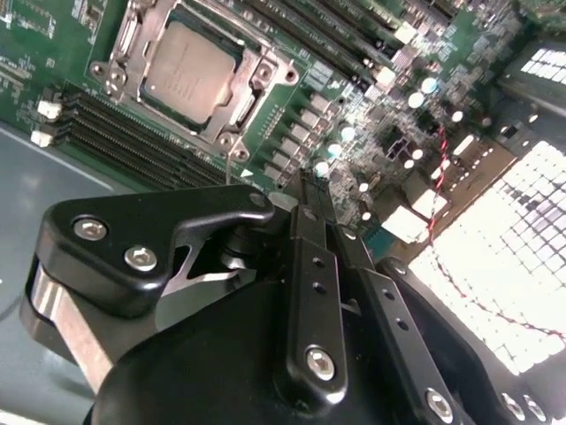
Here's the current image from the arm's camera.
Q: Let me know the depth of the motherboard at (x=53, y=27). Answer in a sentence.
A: The estimated depth of the motherboard at (x=53, y=27) from the camera is 0.189 m.
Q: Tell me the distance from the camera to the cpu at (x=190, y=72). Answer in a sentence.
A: The cpu at (x=190, y=72) appears at a camera distance of 0.189 m.
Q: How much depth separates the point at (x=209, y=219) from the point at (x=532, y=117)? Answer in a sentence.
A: The extra depth of the point at (x=532, y=117) over the point at (x=209, y=219) is 0.081 m.
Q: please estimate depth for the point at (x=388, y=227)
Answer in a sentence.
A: The camera sees the point at (x=388, y=227) at a depth of 0.209 m.
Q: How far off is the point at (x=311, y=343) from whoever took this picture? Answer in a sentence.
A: Along the camera's viewing axis, the point at (x=311, y=343) is 0.066 m out.
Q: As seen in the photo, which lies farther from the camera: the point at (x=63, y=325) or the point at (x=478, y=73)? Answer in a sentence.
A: Looking at the point at (x=63, y=325) and the point at (x=478, y=73), the one further back is the point at (x=478, y=73).
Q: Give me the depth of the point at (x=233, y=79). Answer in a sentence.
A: The point at (x=233, y=79) appears at a camera distance of 0.190 m.
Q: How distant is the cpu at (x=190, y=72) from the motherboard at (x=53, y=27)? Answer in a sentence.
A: The real-world distance between the motherboard at (x=53, y=27) and the cpu at (x=190, y=72) is approximately 0.079 m.
